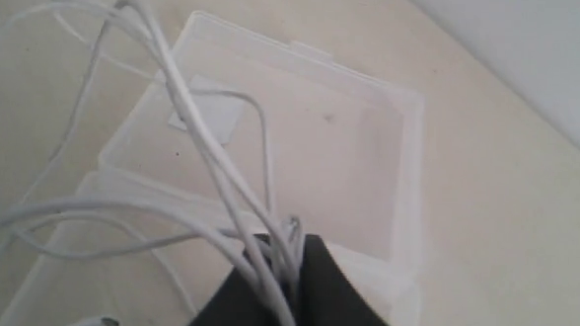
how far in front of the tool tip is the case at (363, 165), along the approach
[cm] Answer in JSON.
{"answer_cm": 8.8}

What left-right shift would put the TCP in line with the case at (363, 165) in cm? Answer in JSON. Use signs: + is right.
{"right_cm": 3.4}

